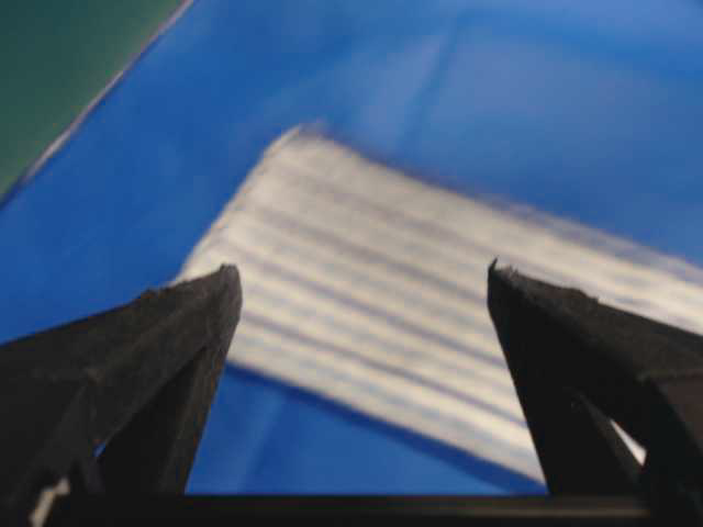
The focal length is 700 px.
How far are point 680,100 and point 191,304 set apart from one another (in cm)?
40.4

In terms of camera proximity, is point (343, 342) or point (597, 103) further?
point (597, 103)

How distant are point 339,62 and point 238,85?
0.215ft

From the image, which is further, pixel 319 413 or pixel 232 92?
pixel 232 92

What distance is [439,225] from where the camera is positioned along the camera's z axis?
1.193 ft

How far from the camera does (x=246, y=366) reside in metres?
0.32

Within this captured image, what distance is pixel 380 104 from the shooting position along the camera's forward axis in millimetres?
415

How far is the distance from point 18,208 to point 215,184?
4.02 inches

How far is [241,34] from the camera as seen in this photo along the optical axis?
448mm

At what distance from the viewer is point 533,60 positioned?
445 mm

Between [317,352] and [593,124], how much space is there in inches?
8.76

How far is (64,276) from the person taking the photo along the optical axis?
1.112 feet

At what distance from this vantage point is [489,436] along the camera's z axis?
30.0 cm

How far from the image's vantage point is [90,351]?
91 millimetres

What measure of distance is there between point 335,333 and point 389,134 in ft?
0.44

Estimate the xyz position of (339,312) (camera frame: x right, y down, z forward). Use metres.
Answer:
(0.000, 0.025, 0.333)

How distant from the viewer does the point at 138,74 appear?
0.42 m

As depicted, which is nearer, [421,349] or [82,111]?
[421,349]

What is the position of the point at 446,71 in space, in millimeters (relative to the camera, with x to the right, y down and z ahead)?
(67, -117, 435)

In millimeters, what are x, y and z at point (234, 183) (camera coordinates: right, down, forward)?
(-56, -40, 376)

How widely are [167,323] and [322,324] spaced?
0.735 ft
